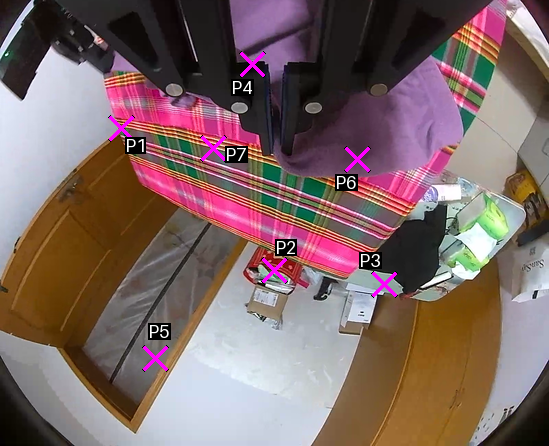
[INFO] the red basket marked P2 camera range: 102.3 centimeters
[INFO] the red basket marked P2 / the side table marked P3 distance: 53.7 centimeters
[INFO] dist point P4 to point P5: 172.9 centimeters
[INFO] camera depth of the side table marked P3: 69.1 centimeters
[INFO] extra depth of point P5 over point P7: 64.8 centimeters
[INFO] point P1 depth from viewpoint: 47.0 centimeters
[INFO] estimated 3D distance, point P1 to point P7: 36.9 centimeters
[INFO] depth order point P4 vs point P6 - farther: point P6
